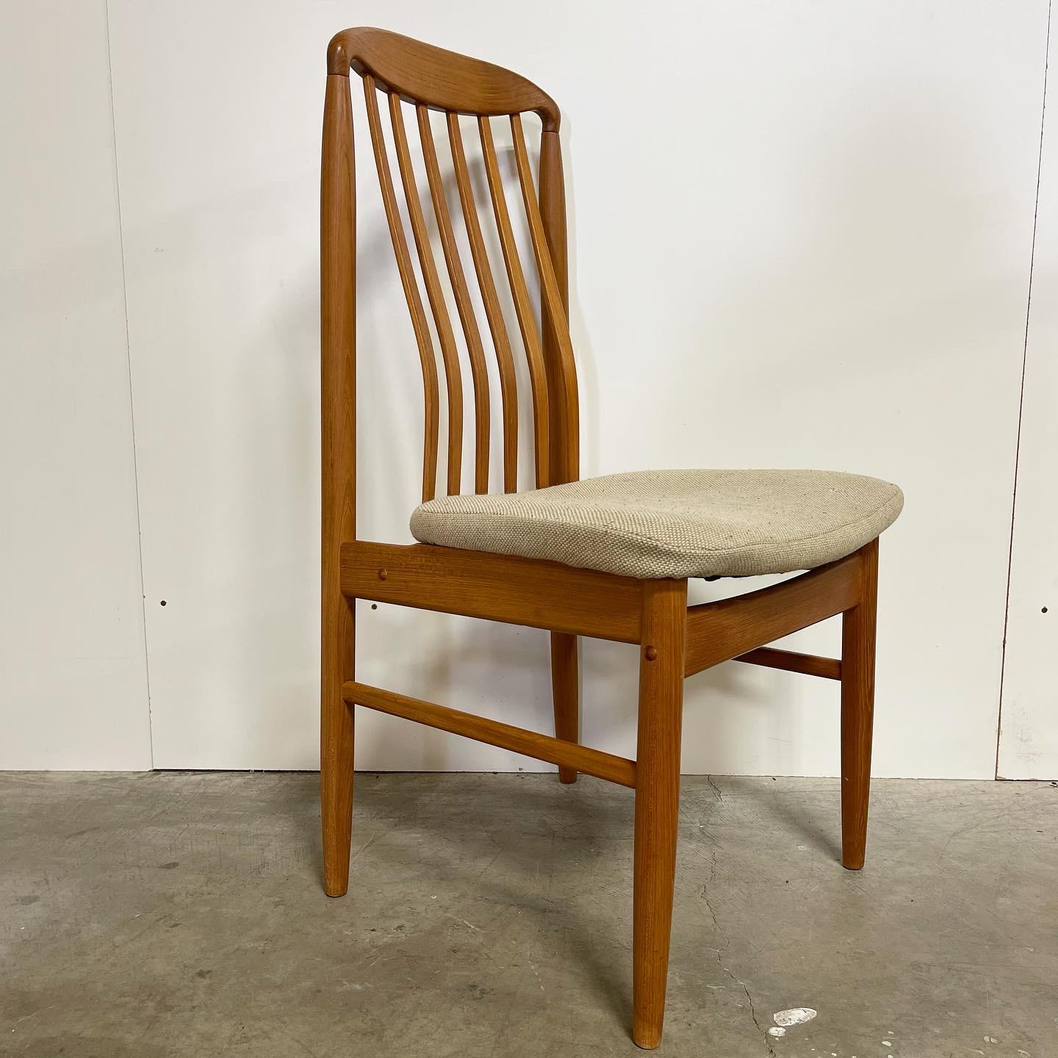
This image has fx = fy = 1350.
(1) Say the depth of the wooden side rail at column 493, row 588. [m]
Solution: 1.32m.
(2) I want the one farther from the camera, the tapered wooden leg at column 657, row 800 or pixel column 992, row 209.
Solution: Pixel column 992, row 209.
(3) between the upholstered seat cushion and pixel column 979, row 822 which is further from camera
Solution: Pixel column 979, row 822.
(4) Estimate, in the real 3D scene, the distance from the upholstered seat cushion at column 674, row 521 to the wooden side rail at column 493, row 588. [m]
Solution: 0.22m.
